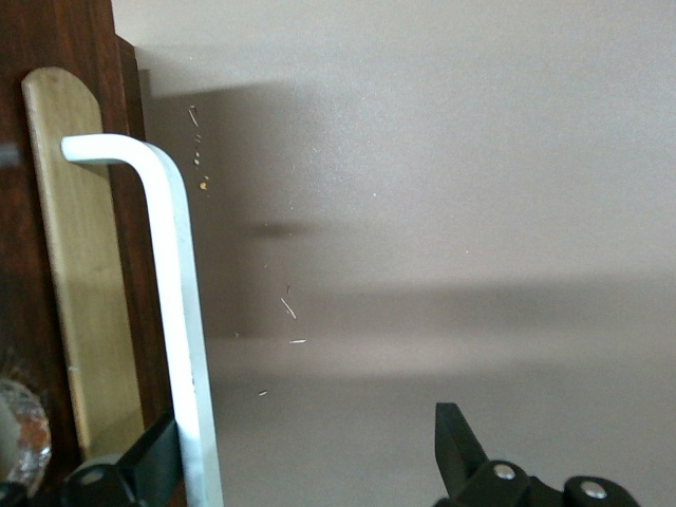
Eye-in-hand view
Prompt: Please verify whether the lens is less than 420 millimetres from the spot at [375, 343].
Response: yes

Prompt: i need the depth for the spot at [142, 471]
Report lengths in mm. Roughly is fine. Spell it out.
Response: one hundred fourteen millimetres

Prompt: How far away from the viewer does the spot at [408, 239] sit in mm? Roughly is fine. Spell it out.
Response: two hundred sixty-four millimetres

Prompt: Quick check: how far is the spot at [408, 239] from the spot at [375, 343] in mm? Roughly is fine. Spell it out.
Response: seventy-four millimetres

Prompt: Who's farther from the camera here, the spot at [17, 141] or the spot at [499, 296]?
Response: the spot at [499, 296]

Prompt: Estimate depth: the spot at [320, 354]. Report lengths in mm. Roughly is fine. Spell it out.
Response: two hundred eighty-three millimetres

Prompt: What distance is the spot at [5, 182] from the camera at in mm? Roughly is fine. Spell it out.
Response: one hundred twenty millimetres

